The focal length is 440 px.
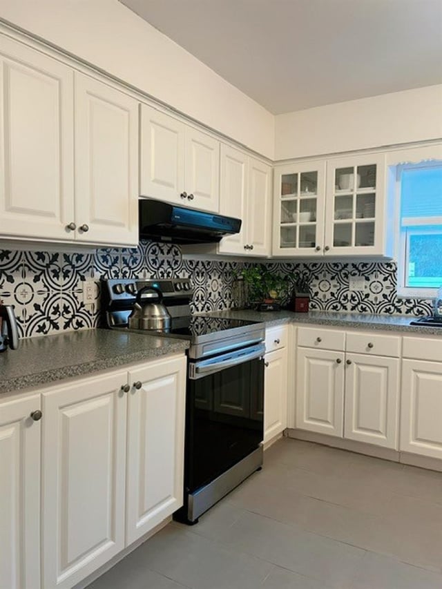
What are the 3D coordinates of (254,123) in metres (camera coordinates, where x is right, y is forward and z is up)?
(0.24, 3.12, 1.21)

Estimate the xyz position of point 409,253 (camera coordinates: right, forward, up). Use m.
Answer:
(1.43, 3.32, 0.31)

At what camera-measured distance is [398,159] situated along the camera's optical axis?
2967 mm

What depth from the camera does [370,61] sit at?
2.50 meters

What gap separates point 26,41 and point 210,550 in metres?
2.19

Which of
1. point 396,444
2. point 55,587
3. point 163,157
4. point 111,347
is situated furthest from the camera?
point 396,444

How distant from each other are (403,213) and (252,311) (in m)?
1.36

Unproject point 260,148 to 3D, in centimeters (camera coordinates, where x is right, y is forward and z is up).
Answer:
(28, 320, 107)

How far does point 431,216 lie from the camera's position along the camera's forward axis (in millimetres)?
3203

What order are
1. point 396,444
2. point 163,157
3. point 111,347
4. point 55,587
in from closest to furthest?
point 55,587 < point 111,347 < point 163,157 < point 396,444

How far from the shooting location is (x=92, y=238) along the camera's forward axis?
193cm

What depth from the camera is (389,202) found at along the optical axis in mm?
3107

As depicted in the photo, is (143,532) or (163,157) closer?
(143,532)

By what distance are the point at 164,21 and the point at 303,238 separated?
5.79 feet

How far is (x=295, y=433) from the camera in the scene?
10.7 feet

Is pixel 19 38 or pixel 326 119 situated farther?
pixel 326 119

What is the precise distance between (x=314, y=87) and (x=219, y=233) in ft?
3.84

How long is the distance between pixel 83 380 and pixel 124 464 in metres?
0.43

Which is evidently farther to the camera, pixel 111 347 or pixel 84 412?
pixel 111 347

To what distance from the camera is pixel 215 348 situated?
7.23 ft

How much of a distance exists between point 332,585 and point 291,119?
2.95 m

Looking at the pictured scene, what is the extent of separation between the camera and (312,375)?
310 cm

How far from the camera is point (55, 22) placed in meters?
1.70
